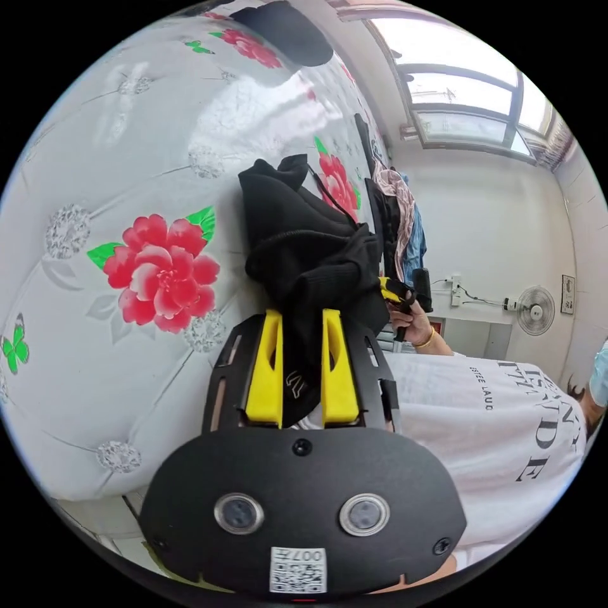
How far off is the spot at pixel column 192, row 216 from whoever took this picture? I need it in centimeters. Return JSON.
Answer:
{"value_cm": 11.9}
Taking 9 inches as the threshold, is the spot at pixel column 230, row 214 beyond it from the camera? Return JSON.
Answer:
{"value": false}
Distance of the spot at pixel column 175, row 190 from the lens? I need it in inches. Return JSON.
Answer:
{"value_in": 4.0}
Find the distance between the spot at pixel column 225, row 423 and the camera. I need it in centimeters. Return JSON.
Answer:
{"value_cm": 5.5}
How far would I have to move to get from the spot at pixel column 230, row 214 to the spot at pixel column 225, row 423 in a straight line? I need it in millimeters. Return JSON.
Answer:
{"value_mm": 170}
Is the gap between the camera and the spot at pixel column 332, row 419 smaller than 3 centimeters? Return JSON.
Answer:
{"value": false}
